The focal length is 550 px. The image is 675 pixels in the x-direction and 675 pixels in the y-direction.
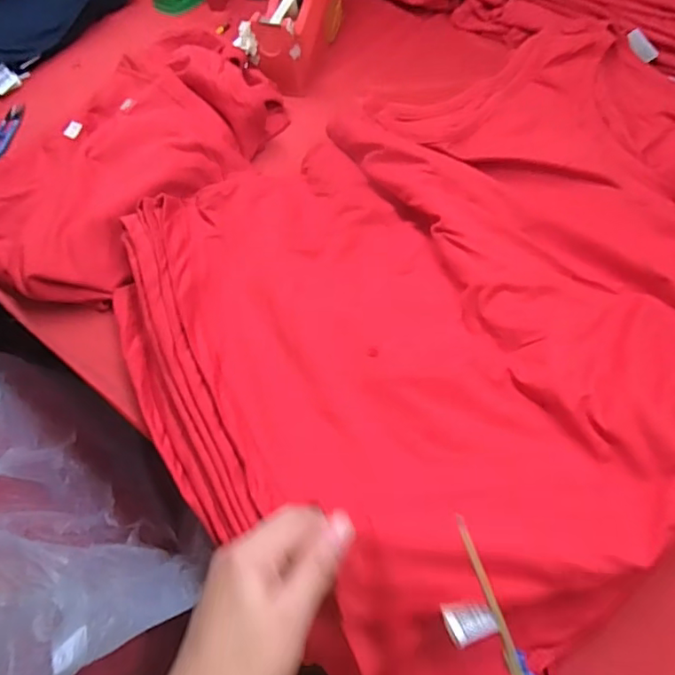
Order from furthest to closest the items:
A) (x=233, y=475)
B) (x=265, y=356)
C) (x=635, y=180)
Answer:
(x=635, y=180) > (x=265, y=356) > (x=233, y=475)

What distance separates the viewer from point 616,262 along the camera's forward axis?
1.703 ft

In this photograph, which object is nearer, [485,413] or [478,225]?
[485,413]

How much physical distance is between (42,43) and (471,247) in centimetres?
67.0

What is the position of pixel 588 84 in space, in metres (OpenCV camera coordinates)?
(0.284, -0.286, 0.610)

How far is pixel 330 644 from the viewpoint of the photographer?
0.37m

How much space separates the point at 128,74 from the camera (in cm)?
68.0

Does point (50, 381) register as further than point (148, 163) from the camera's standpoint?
Yes

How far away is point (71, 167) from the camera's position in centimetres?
61.6

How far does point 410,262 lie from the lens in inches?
21.19

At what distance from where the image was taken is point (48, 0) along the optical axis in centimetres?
77.2

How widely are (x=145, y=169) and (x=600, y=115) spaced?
0.51 metres

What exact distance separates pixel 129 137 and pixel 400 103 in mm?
314

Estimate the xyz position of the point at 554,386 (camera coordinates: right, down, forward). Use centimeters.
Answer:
(18.2, 4.0, 46.0)

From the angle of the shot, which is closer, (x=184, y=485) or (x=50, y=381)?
(x=184, y=485)

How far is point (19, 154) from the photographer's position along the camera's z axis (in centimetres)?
65.2

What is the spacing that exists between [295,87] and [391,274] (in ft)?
1.07

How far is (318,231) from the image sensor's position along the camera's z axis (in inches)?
21.99

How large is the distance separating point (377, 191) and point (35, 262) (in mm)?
352

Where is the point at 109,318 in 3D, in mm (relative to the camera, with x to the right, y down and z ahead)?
(-230, -19, 554)

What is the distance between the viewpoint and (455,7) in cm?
76.3

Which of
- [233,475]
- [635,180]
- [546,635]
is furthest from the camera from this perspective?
[635,180]

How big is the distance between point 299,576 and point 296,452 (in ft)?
0.54
